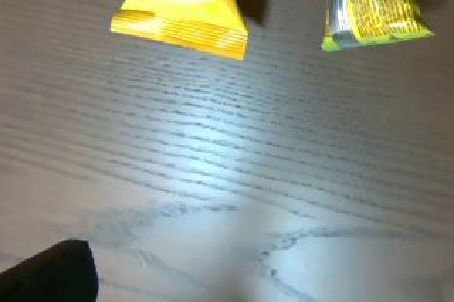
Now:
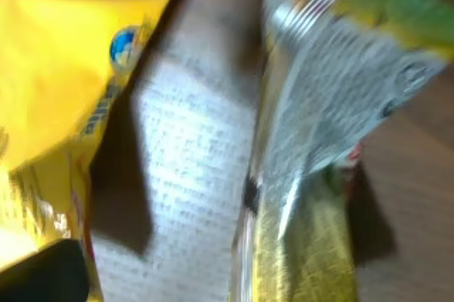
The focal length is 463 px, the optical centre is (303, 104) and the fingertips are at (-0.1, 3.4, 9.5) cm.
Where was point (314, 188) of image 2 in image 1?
out of view
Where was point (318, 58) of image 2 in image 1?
out of view
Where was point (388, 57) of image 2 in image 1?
out of view
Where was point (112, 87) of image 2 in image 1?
out of view
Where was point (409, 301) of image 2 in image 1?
[449, 25]
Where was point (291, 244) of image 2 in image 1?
out of view
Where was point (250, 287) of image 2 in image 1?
out of view
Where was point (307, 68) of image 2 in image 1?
out of view
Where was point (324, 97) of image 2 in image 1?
out of view
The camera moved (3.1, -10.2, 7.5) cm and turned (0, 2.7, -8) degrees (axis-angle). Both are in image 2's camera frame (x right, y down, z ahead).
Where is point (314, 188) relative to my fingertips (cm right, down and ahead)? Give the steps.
In image 1: out of view, so can't triangulate
Depth ≈ 13.2 cm
Right of the camera = (x − centre x) × depth / focal length = (314 − 303) × 13.2 / 463 = 0.3 cm
Down from the camera = (y − centre y) × depth / focal length = (188 − 104) × 13.2 / 463 = 2.4 cm
From the fingertips = (right, down, depth) − fingertips = (0.3, 2.4, 13.2) − (-0.1, 3.4, 9.5) = (0.4, -1.0, 3.7) cm
Between the fingers? no
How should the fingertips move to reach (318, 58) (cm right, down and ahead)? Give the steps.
In image 1: out of view, so can't triangulate
Depth ≈ 11.0 cm
Right of the camera = (x − centre x) × depth / focal length = (318 − 303) × 11.0 / 463 = 0.4 cm
Down from the camera = (y − centre y) × depth / focal length = (58 − 104) × 11.0 / 463 = -1.1 cm
From the fingertips = (right, down, depth) − fingertips = (0.4, -1.1, 11.0) − (-0.1, 3.4, 9.5) = (0.5, -4.5, 1.5) cm
Between the fingers? no
